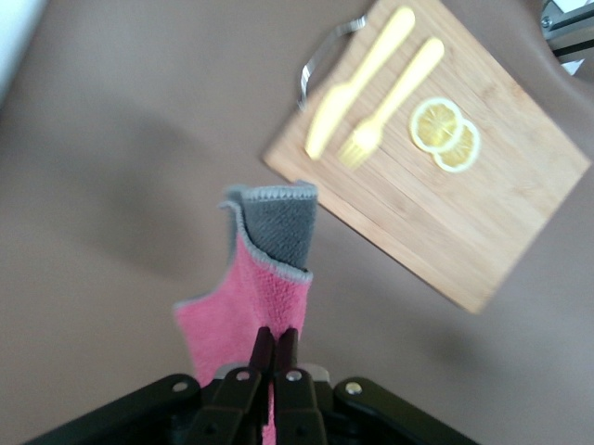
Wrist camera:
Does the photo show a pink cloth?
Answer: yes
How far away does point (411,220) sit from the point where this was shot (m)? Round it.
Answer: Looks like 0.41 m.
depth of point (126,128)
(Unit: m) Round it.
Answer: About 0.34 m from the camera.
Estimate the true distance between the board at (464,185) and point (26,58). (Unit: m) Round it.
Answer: That's roughly 0.46 m.
